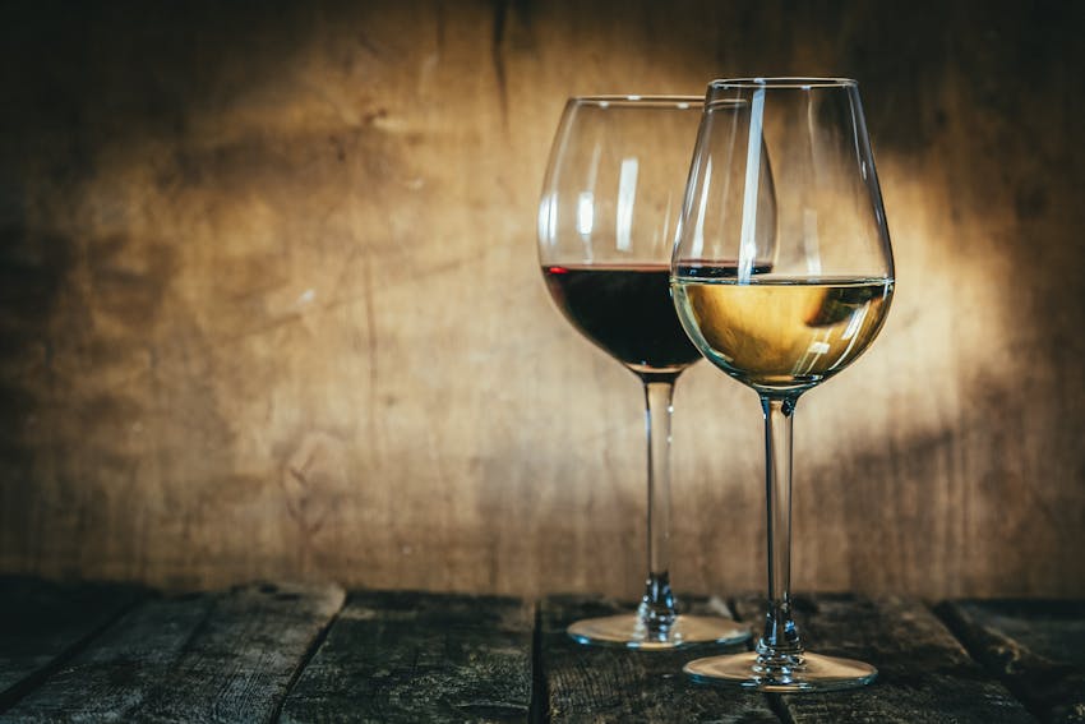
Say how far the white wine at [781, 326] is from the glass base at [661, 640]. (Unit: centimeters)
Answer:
Approximately 15.2 centimeters.
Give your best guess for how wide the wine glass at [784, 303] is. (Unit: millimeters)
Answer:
Approximately 77 millimeters.
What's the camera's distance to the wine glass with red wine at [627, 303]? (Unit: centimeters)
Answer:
Approximately 94.8 centimeters.
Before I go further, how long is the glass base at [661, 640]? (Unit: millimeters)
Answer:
Approximately 72 millimeters.
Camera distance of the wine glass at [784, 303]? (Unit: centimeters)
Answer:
Approximately 83.8 centimeters.
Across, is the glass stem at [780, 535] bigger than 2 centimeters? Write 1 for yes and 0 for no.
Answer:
0
